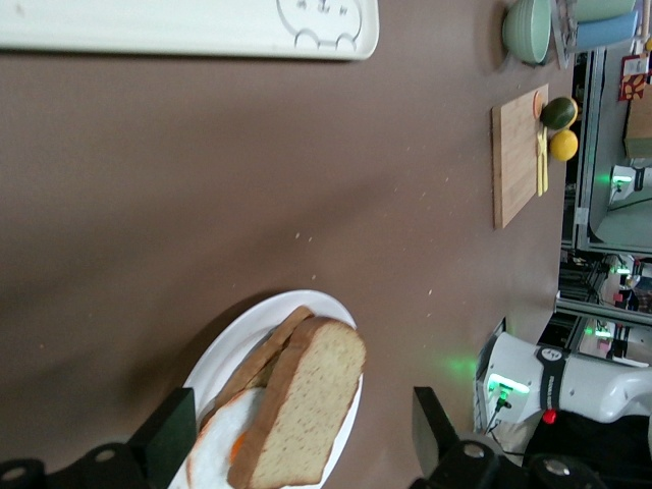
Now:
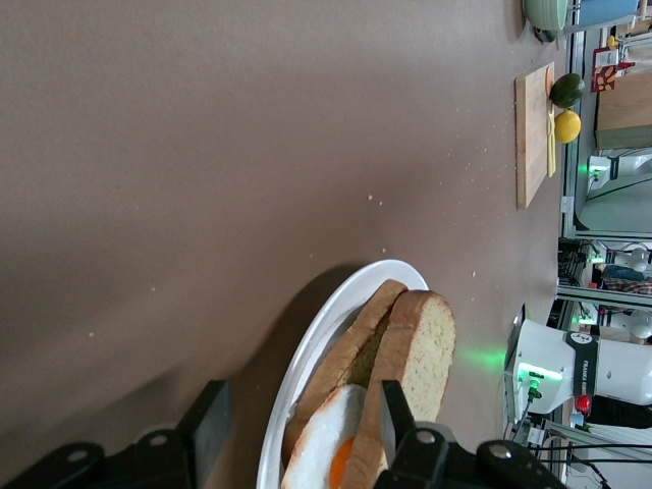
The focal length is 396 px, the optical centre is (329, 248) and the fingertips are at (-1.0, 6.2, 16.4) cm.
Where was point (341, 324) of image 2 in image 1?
[261, 339]
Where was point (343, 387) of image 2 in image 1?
[250, 389]
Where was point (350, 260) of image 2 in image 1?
[275, 287]
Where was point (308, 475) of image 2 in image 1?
[210, 453]
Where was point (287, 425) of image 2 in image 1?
[207, 414]
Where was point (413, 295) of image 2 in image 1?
[311, 322]
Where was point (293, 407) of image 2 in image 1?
[212, 402]
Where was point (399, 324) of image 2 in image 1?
[296, 344]
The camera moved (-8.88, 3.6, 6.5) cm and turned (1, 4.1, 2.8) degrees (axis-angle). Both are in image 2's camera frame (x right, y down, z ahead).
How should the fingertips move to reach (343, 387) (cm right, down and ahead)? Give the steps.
Same point in image 1: (250, 389)
Lens distortion: small
Corrected for the turn = (250, 389) rotated by (-1, -4.1, -2.8) degrees = (227, 404)
Disparity in x = 227 - 343 = -116 px
Pixels from centre = 227 - 329 = -102 px
Depth = (focal length · move right - pixels from centre · move ahead) / disparity = (396 · (-8.88) - (-102) · 6.5) / (-116) = (-3516.48 - (-663)) / (-116) = -2853.48 / (-116) = 24.6 cm
Right of the camera = (x - centre x) · depth / focal length = (343 - 329) · 24.6 / 396 = 0.9 cm
Down from the camera = (y - centre y) · depth / focal length = (387 - 248) · 24.6 / 396 = 8.6 cm
Offset = (right, down, depth) - fingertips = (0.9, 8.6, 24.6) - (-1.0, 6.2, 16.4) = (1.9, 2.4, 8.2) cm
If I closed now, would that point be between the fingertips? no
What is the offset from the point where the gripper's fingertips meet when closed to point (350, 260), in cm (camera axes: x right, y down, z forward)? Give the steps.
Same point in image 1: (275, 287)
Lens distortion: small
Corrected for the turn = (275, 287) rotated by (-1, -4.1, -2.8) degrees = (248, 298)
Disparity in x = 248 - 350 = -102 px
Pixels from centre = 248 - 329 = -81 px
Depth = (focal length · move right - pixels from centre · move ahead) / disparity = (396 · (-8.88) - (-81) · 6.5) / (-102) = (-3516.48 - (-526.5)) / (-102) = -2989.98 / (-102) = 29.3 cm
Right of the camera = (x - centre x) · depth / focal length = (350 - 329) · 29.3 / 396 = 1.6 cm
Down from the camera = (y - centre y) · depth / focal length = (260 - 248) · 29.3 / 396 = 0.9 cm
Offset = (right, down, depth) - fingertips = (1.6, 0.9, 29.3) - (-1.0, 6.2, 16.4) = (2.6, -5.3, 12.9) cm
If I closed now, would that point be between the fingertips? no
